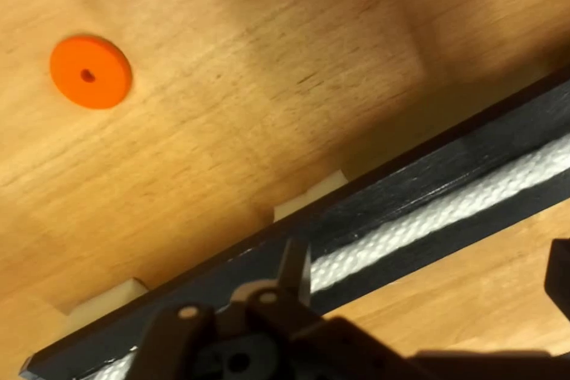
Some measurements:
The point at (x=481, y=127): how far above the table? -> 57 millimetres.
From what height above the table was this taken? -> 249 millimetres.
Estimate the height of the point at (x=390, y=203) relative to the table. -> 58 millimetres.
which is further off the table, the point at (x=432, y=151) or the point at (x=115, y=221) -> The point at (x=432, y=151).
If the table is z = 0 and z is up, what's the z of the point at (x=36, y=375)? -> 60 millimetres.
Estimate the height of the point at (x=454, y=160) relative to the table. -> 57 millimetres.
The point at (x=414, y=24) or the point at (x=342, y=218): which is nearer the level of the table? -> The point at (x=414, y=24).
